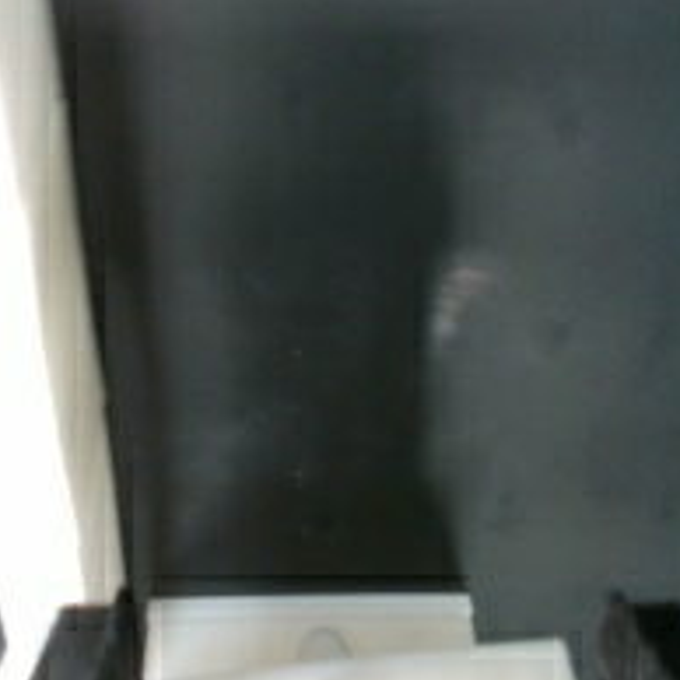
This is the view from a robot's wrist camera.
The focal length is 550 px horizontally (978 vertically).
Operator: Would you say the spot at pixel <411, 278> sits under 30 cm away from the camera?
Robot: yes
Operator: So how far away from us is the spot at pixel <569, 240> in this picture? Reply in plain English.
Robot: About 14.7 cm from the camera.
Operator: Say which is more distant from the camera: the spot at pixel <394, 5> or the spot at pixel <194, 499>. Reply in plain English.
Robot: The spot at pixel <194, 499> sits farther back.
